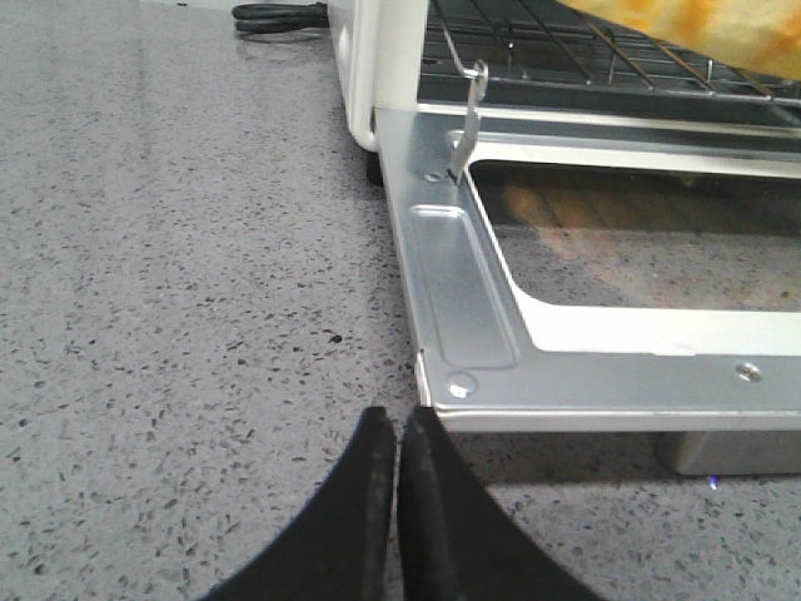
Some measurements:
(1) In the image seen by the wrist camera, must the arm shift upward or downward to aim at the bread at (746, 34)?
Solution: Up
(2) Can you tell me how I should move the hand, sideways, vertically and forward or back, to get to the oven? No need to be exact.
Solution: 10 cm to the right, 1 cm up and 21 cm forward
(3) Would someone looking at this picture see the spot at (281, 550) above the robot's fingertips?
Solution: No
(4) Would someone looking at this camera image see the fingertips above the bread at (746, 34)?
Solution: No
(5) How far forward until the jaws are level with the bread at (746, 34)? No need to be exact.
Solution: 15 cm
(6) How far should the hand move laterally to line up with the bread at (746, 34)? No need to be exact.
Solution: 13 cm to the right
